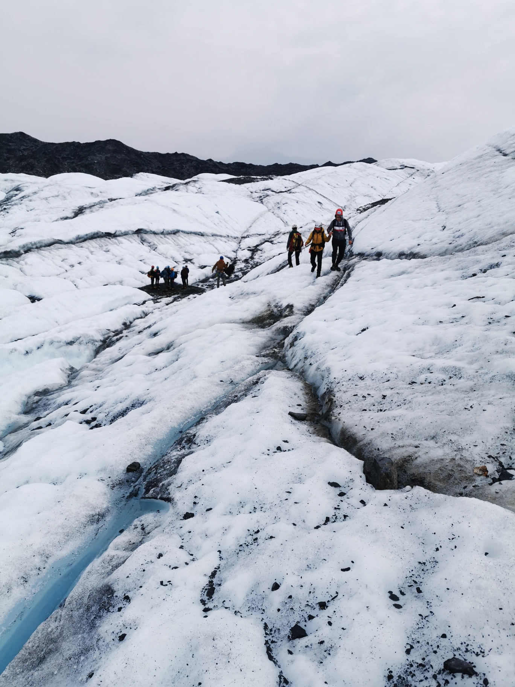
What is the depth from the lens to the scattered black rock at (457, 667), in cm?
239.8
